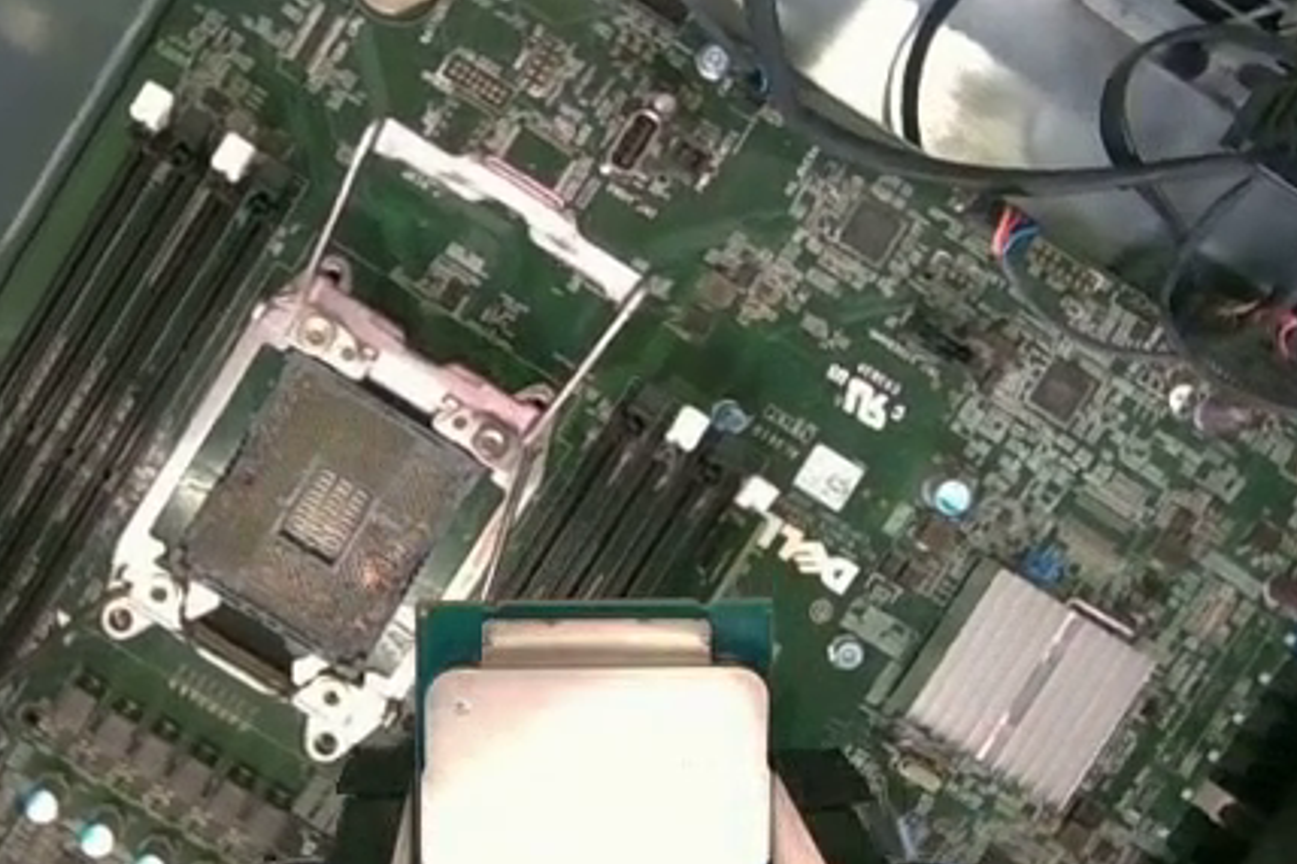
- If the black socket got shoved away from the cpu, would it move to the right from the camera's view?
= no
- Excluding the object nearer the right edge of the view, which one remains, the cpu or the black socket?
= the black socket
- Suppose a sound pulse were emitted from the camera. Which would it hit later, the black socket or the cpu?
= the black socket
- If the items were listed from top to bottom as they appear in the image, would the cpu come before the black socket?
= no
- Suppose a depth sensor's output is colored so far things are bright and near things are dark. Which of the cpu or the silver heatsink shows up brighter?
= the silver heatsink
